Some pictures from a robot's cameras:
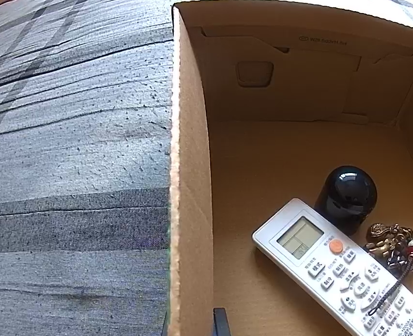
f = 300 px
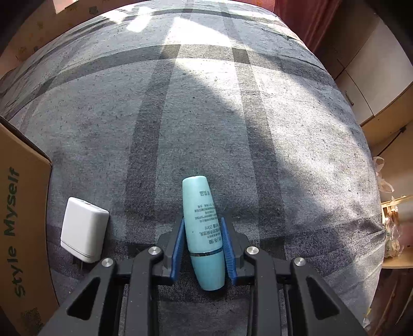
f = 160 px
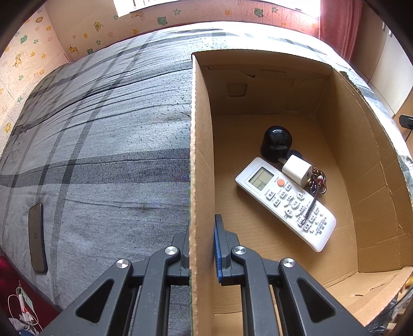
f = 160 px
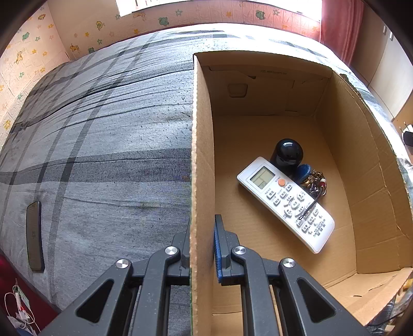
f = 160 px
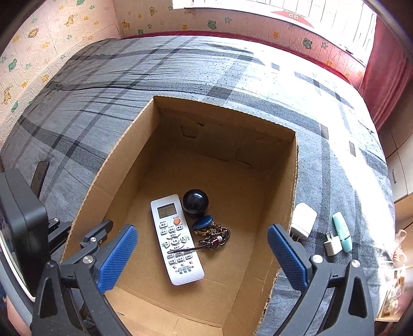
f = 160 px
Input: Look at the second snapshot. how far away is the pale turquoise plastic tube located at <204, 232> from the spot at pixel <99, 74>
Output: Around 27.9 centimetres.
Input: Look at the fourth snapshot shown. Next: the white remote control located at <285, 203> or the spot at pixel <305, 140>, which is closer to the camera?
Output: The white remote control located at <285, 203> is nearer.
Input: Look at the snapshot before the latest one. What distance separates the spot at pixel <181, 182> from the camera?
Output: It's roughly 20.1 centimetres from the lens.
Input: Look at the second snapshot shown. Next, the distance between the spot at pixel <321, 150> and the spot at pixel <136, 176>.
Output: ~21.1 centimetres
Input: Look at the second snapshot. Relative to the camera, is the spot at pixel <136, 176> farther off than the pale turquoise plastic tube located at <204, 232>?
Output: Yes.
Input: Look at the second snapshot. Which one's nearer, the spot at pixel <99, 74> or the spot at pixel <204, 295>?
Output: The closer one is the spot at pixel <204, 295>.
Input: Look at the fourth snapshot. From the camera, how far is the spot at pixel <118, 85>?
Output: About 34.3 centimetres from the camera.
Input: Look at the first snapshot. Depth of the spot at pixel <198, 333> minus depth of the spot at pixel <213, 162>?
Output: Approximately -15.9 centimetres.
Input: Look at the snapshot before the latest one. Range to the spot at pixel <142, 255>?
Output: The spot at pixel <142, 255> sits about 16.3 centimetres away.
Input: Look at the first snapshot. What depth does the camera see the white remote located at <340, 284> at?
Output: The depth is 15.5 centimetres.
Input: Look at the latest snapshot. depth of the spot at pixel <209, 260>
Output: Looks like 21.7 centimetres.
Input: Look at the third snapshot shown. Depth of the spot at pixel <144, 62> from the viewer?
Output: Its depth is about 39.2 centimetres.
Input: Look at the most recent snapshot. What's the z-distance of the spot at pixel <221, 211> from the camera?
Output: The spot at pixel <221, 211> sits about 25.1 centimetres away.
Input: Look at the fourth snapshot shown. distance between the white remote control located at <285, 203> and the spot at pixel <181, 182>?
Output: About 12.8 centimetres.
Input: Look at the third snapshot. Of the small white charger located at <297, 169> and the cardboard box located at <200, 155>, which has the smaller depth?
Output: The cardboard box is closer.
